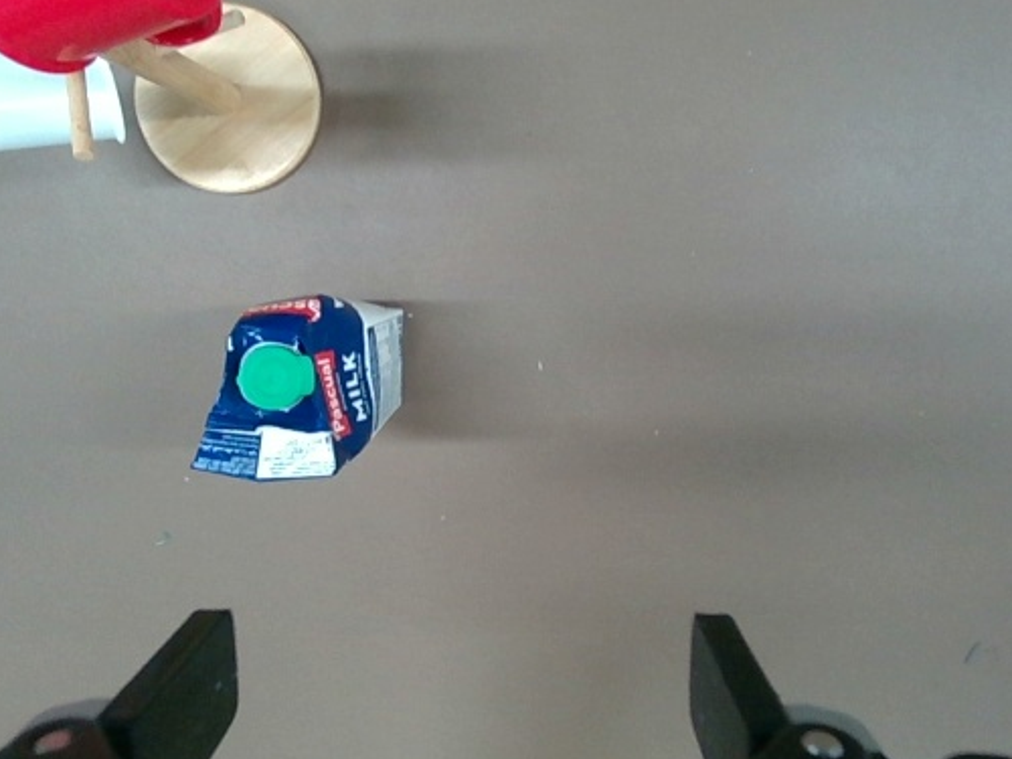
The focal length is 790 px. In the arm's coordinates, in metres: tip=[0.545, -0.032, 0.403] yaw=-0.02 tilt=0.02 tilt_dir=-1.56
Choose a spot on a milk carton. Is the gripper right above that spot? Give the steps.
Milk carton: pixel (310, 387)
Where the gripper would land: (498, 389)
Gap right in the picture ≈ -0.087 m
Gap up in the picture ≈ 0.029 m
Picture right, in the arm's axes = (cos(yaw), sin(yaw)) = (cos(-0.02), sin(-0.02)) = (1.000, -0.020)
Picture up, in the arm's axes = (-sin(yaw), cos(yaw)) = (0.020, 1.000)
Move = gap right × picture right + gap up × picture up = -0.087 × (1.000, -0.020) + 0.029 × (0.020, 1.000) = (-0.086, 0.031) m
Goal = tip + move = (0.545, -0.032) + (-0.086, 0.031) = (0.459, -0.001) m
Length of the move = √((-0.086)² + 0.031²) = 0.091 m
Lined up (within 0.02 m)? 0.091 ≥ 0.02, so no
